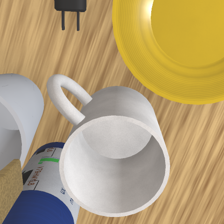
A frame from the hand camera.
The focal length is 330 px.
Prompt: Is the camera closer to the bottle located at (x=43, y=191) than to the plate located at (x=200, y=45)?
1) No
2) Yes
Response: 2)

Prompt: Range to the charger located at (x=71, y=7)?
1) 15.4 centimetres
2) 4.8 centimetres
3) 8.6 centimetres
4) 27.5 centimetres
Response: 4)

Prompt: The plate located at (x=200, y=45) and the point at (x=94, y=168): distance?
1) 14.5 centimetres
2) 10.1 centimetres
3) 20.7 centimetres
Response: 1)

Prompt: What's the distance to the mug located at (x=110, y=149) from the camera position?
1) 32.5 centimetres
2) 69.5 centimetres
Response: 1)

Prompt: From the camera's point of view, is the point at (x=95, y=56) more than 80 centimetres away?
1) No
2) Yes
Response: 1)

Prompt: Depth reading at the point at (x=123, y=61)?
1) 14.8 centimetres
2) 30.5 centimetres
3) 63.0 centimetres
4) 7.2 centimetres
Response: 2)

Prompt: How far is the charger located at (x=71, y=7) located from the mug located at (x=110, y=149)?
1) 21.5 centimetres
2) 54.2 centimetres
3) 34.1 centimetres
4) 13.6 centimetres
Response: 4)

Prompt: Please report the distance between the lens and the point at (x=94, y=168).
1) 29.3 centimetres
2) 53.7 centimetres
3) 180.4 centimetres
4) 98.4 centimetres
Response: 1)

